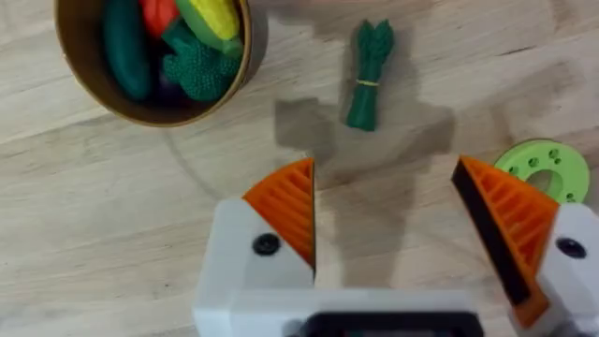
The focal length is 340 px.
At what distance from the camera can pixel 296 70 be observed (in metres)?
0.331

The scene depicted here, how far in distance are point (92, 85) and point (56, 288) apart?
0.286 m

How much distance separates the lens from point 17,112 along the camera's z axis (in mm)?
358

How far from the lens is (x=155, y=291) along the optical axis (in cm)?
39.8

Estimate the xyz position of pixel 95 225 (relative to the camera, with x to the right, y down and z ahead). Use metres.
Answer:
(-0.227, 0.060, 0.385)

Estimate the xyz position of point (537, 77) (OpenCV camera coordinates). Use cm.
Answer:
(22.6, -8.9, 32.0)

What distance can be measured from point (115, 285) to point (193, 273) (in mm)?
97

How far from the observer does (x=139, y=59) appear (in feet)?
0.865

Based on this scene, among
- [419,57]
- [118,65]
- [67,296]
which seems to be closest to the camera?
[118,65]

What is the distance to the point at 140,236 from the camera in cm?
38.4

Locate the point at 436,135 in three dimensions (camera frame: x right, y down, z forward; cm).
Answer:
(13.9, -3.6, 33.8)

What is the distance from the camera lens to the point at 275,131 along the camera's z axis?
34.7 cm

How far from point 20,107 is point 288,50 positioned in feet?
0.943

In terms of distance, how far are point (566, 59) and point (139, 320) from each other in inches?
20.80

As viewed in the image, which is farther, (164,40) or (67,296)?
(67,296)

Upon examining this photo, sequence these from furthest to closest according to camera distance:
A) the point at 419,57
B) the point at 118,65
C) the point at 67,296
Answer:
the point at 67,296
the point at 419,57
the point at 118,65

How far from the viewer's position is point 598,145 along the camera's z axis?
1.080 feet

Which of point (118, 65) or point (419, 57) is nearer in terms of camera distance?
point (118, 65)

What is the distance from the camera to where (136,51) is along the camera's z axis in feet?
0.860

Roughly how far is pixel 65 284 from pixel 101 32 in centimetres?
30.3

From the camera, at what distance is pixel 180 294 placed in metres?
0.397

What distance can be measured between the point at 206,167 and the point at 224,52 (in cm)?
14.0
